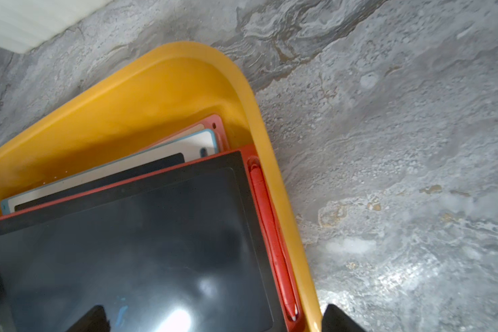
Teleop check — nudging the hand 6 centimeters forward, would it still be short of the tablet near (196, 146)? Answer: Yes.
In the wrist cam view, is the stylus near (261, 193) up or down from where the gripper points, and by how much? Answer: Up 2 centimeters.
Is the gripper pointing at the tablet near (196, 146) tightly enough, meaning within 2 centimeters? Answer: No.
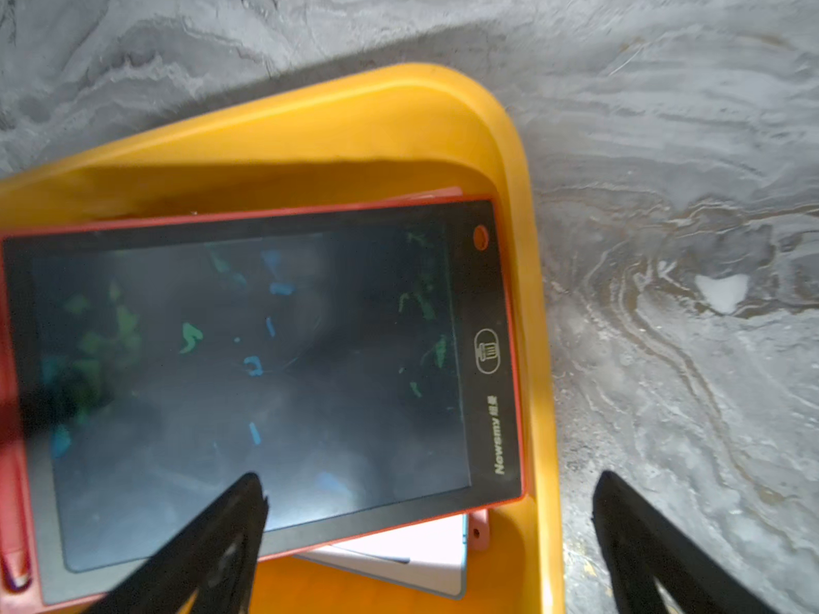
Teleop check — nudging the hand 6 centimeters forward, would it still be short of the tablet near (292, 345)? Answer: No.
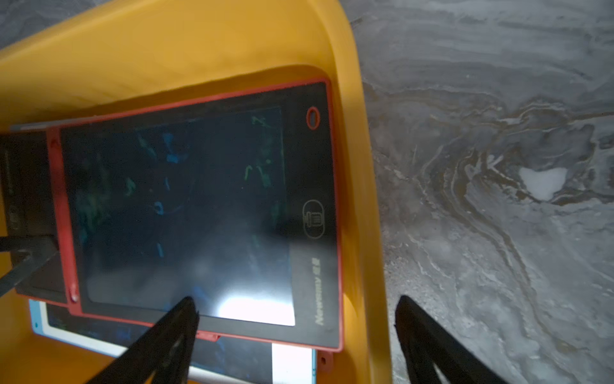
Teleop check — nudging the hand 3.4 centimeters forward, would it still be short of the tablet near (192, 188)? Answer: Yes.
